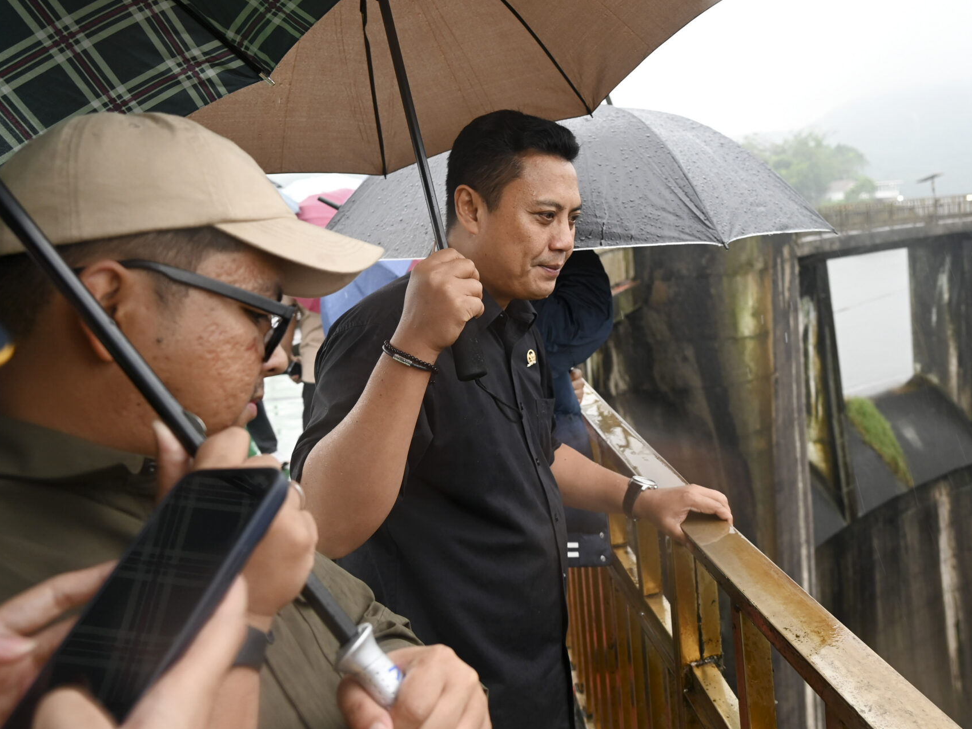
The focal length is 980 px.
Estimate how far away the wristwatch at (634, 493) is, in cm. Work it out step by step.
Edge pixels: (653, 480), (625, 516)
Real size ≈ 6.5 cm
Apparent size = √((653 − 625)² + (516 − 480)²) = 46 px
Distance from the camera = focal length × real size ÷ apparent size = 980 × 6.5 ÷ 46 = 138.5 cm
